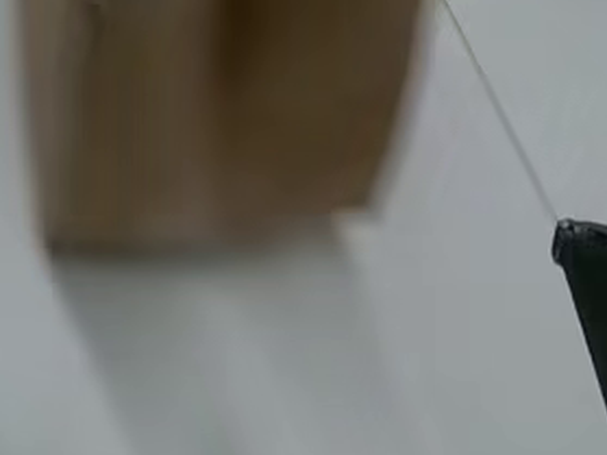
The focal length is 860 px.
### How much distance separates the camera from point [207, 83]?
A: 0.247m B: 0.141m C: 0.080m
A: 0.247m

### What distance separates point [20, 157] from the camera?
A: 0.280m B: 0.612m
A: 0.280m

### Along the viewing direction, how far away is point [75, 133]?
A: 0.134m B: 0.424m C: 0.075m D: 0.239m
D: 0.239m

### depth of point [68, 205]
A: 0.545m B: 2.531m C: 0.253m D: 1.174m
C: 0.253m

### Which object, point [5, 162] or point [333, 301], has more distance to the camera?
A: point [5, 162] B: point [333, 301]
B: point [333, 301]

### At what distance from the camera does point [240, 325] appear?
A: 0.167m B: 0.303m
B: 0.303m

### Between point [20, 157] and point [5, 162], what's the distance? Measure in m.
0.006m.

